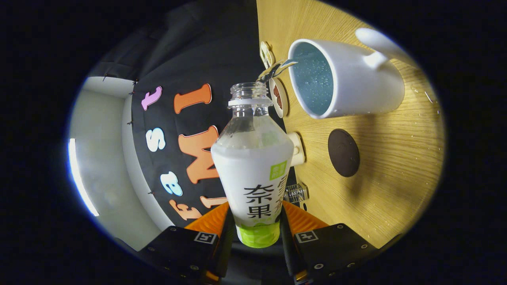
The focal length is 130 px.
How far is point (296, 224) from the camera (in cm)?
8.8
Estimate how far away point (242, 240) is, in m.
0.122
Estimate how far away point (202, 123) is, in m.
0.680
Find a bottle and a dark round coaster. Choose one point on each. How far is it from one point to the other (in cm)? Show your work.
Bottle: pixel (253, 170), depth ≈ 7.5 cm
Dark round coaster: pixel (343, 152), depth ≈ 21.9 cm
Gap in the image plane ≈ 17.5 cm
Depth gap = 21.9 - 7.5 = 14.4 cm
Total distance = √(gap in the image plane² + depth gap²) = √(17.5² + 14.4²) = 22.7 cm
